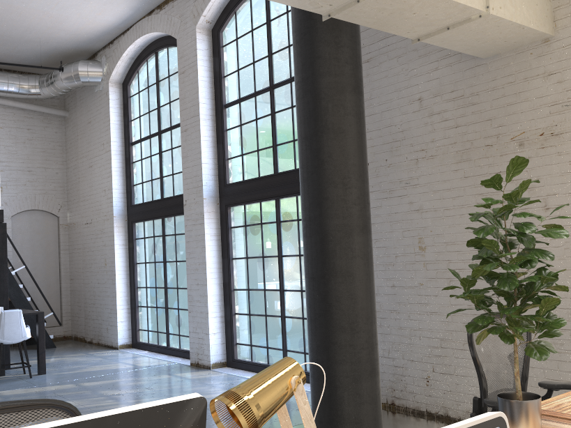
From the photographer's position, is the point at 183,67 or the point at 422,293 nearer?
the point at 422,293

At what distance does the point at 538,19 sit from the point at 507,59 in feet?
1.56

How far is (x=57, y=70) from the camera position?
10684 millimetres

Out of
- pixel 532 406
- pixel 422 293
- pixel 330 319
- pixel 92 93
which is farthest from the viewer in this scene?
pixel 92 93

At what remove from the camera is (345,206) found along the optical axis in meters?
4.50

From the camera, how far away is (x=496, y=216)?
2.40 m

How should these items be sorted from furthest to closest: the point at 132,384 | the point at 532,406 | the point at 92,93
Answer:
the point at 92,93, the point at 132,384, the point at 532,406

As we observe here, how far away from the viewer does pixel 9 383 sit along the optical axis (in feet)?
26.0

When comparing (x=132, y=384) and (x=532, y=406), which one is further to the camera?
(x=132, y=384)

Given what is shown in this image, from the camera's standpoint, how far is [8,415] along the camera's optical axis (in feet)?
6.04

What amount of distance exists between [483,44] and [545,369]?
249 centimetres

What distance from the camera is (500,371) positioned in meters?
3.46

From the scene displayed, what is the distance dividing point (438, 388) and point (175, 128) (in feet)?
19.8

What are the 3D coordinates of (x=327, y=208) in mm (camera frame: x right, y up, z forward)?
(304, 38, 4510)

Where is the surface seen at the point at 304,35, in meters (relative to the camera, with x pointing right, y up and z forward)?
(0.14, 1.33, 4.66)

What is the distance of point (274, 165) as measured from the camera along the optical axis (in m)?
7.72

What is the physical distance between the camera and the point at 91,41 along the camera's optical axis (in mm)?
10867

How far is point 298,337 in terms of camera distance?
738 centimetres

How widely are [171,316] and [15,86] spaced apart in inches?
215

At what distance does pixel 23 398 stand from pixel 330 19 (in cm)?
544

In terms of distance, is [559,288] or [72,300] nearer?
[559,288]

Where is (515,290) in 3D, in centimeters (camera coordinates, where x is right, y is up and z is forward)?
(90, -30, 244)

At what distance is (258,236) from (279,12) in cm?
283
